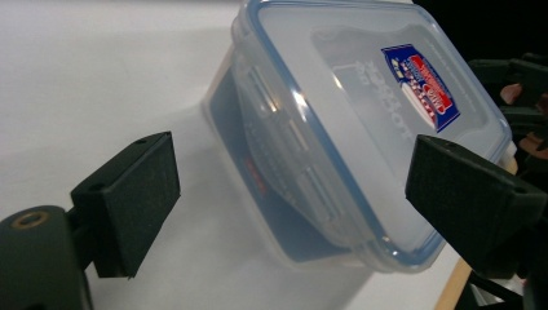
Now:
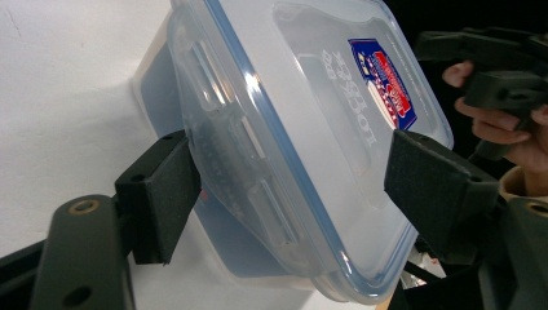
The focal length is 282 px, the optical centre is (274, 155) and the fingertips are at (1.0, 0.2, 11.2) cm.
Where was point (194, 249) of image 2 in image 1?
[257, 240]
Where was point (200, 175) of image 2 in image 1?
[261, 171]
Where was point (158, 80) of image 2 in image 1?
[223, 99]
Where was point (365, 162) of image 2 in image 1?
[399, 152]
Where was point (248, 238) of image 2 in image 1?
[302, 222]
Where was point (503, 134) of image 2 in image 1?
out of view
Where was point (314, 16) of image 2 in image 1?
[348, 33]
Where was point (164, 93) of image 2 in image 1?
[229, 108]
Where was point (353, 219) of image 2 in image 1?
[391, 203]
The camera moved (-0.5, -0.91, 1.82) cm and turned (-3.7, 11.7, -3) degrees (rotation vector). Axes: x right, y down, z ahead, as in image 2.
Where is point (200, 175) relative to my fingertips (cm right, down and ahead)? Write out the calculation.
Same point in image 1: (261, 171)
Lens distortion: small
With the camera's turn undone = (261, 171) rotated by (3.7, -11.7, 3) degrees = (202, 151)
Shift in y = 151 - 175 = -24 px
Pixels from centre = 151 - 155 = -4 px
Depth = (focal length * move down - pixels from centre * move ahead) / shift = (282 * (-0.91) - (-4) * 1.82) / (-24) = (-256.62 - (-7.28)) / (-24) = -249.34 / (-24) = 10.4 cm
Right of the camera = (x - centre x) * depth / focal length = (200 - 274) * 10.4 / 282 = -2.7 cm
Down from the camera = (y - centre y) * depth / focal length = (175 - 155) * 10.4 / 282 = 0.7 cm
From the fingertips = (right, down, depth) - fingertips = (-2.7, 0.7, 10.4) - (1.0, 0.2, 11.2) = (-3.7, 0.5, -0.8) cm
Is that point where the fingertips would close? maybe
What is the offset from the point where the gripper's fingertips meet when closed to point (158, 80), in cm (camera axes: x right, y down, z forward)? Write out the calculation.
Same point in image 1: (223, 99)
Lens distortion: small
With the camera's turn undone = (223, 99) rotated by (3.7, -11.7, 3) degrees = (163, 71)
Shift in y = 71 - 80 = -9 px, too small to triangulate
Depth: about 11.1 cm
Right of the camera = (x - centre x) * depth / focal length = (158 - 274) * 11.1 / 282 = -4.6 cm
Down from the camera = (y - centre y) * depth / focal length = (80 - 155) * 11.1 / 282 = -3.0 cm
From the fingertips = (right, down, depth) - fingertips = (-4.6, -3.0, 11.1) - (1.0, 0.2, 11.2) = (-5.6, -3.2, -0.1) cm
Is that point where the fingertips would close? no
